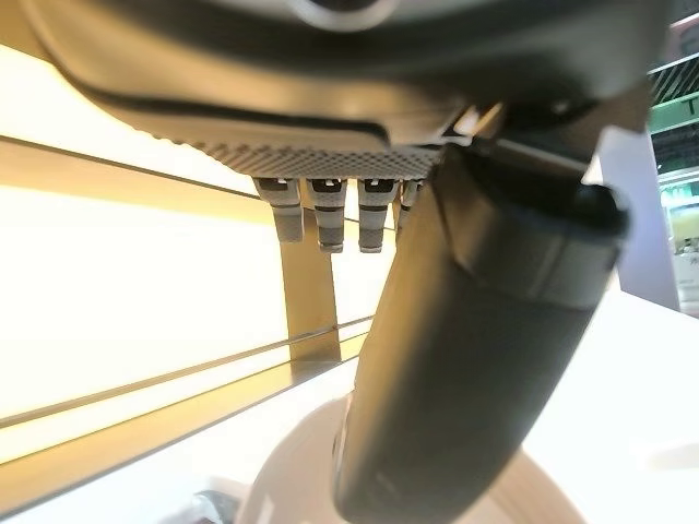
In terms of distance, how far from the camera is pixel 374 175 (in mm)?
87

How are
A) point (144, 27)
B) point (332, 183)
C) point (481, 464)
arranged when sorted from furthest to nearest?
point (332, 183)
point (481, 464)
point (144, 27)

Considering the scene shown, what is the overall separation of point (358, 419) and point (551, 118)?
0.070 meters

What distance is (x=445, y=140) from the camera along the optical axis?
0.063 metres

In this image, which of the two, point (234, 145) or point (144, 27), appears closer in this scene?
point (144, 27)

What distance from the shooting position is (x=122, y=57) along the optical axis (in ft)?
0.152

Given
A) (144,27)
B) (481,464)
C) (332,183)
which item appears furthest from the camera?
(332,183)

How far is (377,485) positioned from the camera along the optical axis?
7.6cm

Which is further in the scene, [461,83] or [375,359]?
[375,359]

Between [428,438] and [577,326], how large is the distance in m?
0.035

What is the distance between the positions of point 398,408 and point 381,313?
19 millimetres

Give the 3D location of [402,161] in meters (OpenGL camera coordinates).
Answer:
(0.008, 0.027, -0.076)

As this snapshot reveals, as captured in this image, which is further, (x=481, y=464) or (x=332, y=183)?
(x=332, y=183)

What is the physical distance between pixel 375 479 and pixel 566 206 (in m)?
0.068

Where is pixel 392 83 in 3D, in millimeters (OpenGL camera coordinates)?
(4, 29, -49)

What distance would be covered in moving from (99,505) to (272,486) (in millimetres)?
132

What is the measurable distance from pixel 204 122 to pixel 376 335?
0.053m

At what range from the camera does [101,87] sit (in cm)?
5.2

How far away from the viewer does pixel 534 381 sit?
5.9 centimetres

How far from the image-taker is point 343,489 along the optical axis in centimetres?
8.6

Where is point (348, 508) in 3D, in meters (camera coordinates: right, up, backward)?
(-0.004, -0.058, -0.085)

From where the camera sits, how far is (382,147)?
69 mm

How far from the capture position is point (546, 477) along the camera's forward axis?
0.509 feet
